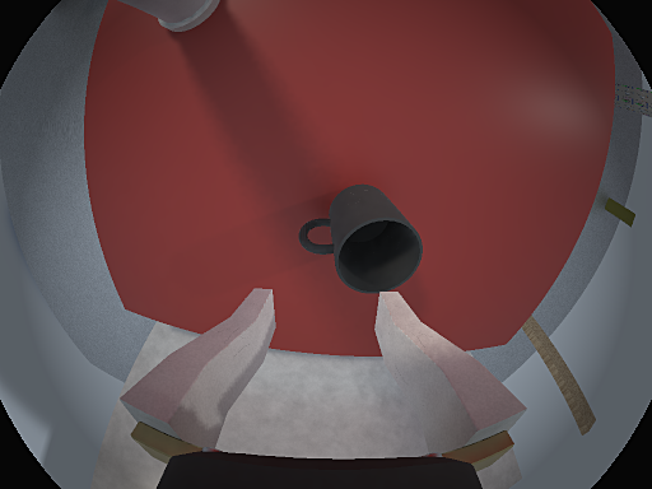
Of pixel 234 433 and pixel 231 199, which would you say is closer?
pixel 231 199

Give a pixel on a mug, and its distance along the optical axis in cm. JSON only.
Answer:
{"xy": [372, 245], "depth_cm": 30.6}

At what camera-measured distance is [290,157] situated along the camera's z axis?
26.0cm

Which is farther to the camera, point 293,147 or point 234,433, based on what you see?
point 234,433

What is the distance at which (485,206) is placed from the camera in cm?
30.1

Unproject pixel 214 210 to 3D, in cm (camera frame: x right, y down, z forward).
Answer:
(-15.8, -4.8, 28.9)

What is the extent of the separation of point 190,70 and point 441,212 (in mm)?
404

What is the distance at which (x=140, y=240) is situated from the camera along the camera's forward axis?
30.4 cm

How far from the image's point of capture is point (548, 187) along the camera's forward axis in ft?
0.920

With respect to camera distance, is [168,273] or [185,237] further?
[168,273]

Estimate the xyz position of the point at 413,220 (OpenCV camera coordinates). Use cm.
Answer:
(12.8, -3.4, 31.1)

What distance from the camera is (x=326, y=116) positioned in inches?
9.32

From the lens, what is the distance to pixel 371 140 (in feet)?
0.831

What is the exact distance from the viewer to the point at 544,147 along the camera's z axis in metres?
0.241

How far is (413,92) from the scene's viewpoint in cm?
22.0

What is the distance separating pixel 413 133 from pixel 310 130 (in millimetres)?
131

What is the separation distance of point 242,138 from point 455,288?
44.3 cm

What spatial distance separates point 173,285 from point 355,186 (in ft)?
1.218
